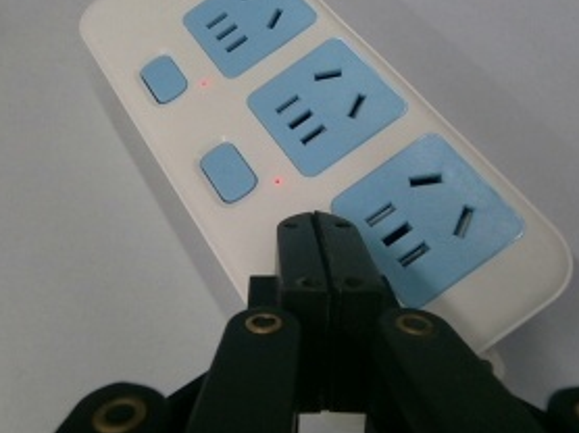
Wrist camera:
To fit around the small blue button near (228, 171), the fingers should spread 0.4 inches.
The 3D distance between the power strip near (286, 128) and the small blue button near (228, 171) comes to 0.8 inches.
